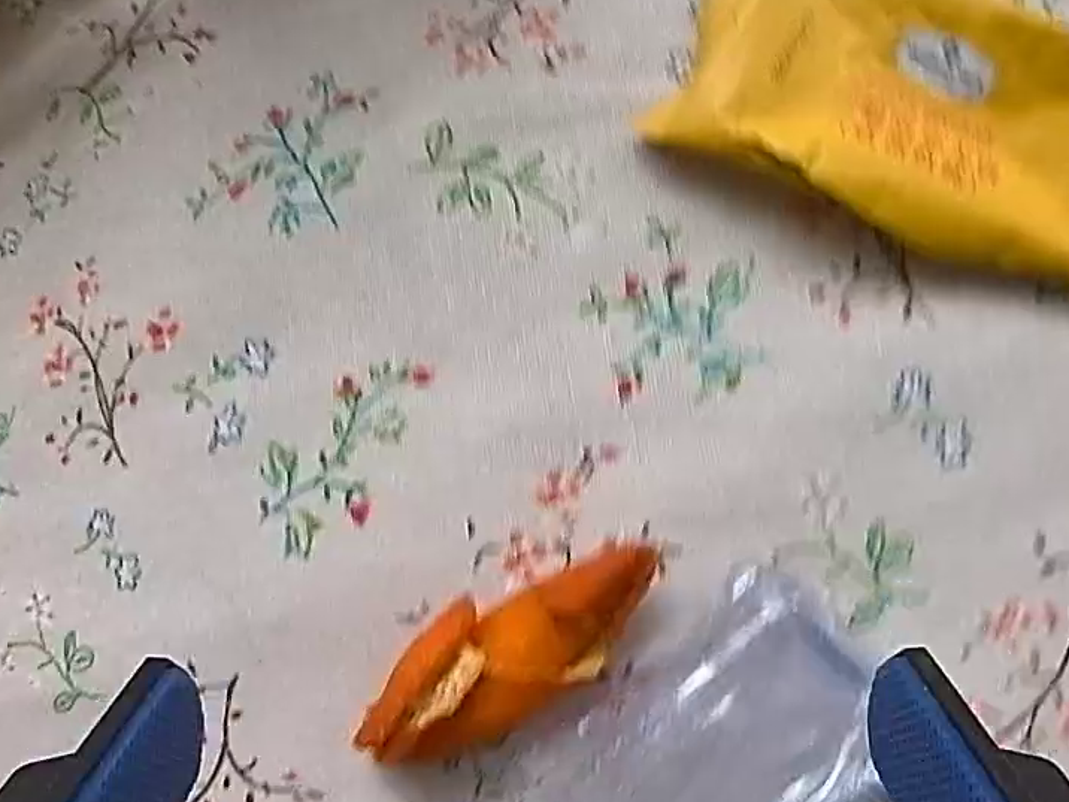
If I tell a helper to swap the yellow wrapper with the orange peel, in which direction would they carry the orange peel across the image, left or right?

Right

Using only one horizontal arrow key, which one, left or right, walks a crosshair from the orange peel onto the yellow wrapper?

Right

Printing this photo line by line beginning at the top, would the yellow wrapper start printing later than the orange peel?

No

